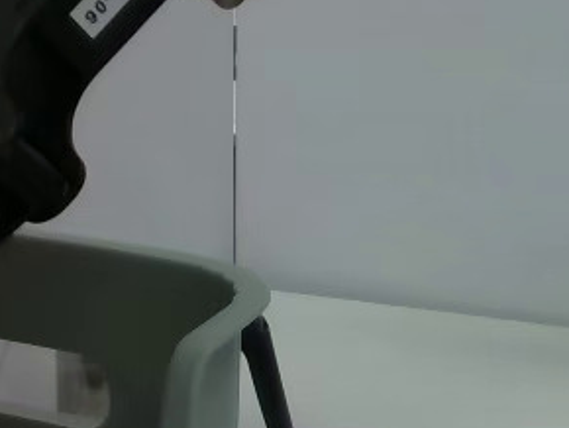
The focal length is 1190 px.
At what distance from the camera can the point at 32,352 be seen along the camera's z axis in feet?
2.14

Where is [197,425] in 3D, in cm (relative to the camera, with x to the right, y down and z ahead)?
(-2.1, 5.1, 28.9)

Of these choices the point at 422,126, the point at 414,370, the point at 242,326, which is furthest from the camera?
the point at 422,126

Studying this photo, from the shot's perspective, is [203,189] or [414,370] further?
[203,189]

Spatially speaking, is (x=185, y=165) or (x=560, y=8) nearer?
(x=560, y=8)

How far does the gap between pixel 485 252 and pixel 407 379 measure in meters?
0.17

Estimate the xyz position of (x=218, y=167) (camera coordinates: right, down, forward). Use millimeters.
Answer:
(-53, -37, 974)

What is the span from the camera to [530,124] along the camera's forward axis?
0.89 meters

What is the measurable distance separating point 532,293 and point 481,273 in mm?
42

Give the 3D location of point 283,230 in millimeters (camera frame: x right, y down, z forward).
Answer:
(-1, 14, 973)

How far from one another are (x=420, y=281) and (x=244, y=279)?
2.001ft

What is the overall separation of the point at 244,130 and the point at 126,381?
0.59 m

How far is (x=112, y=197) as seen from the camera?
1015 millimetres

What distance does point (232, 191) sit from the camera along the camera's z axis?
0.97m

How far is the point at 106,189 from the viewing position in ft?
3.33

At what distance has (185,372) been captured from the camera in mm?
283

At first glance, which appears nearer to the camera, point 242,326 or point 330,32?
point 242,326

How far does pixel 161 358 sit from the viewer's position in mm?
374

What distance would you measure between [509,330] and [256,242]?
0.23 metres

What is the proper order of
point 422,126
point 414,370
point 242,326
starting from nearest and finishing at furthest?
point 242,326 < point 414,370 < point 422,126

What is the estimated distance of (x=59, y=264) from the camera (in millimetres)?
387

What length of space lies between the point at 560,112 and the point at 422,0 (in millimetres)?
132

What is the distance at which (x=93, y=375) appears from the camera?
22.29 inches
